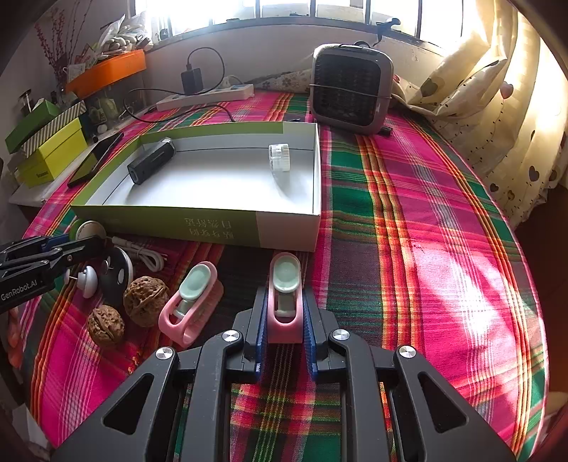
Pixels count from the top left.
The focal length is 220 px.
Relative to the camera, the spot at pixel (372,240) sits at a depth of 15.6 cm.
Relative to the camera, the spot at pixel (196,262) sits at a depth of 14.6 cm.
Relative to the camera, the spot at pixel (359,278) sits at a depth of 13.6 cm.
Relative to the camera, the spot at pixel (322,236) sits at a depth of 15.9 cm.
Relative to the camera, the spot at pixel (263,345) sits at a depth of 8.1 cm.
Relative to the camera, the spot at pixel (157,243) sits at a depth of 15.7 cm.
